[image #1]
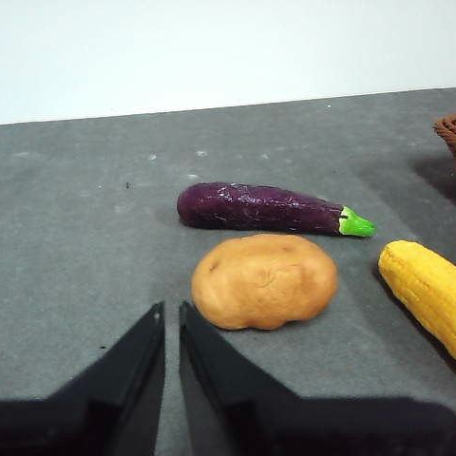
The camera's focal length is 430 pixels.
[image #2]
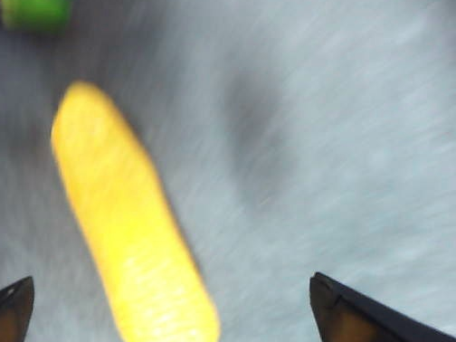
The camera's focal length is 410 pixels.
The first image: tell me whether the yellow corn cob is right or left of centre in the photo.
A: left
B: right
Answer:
B
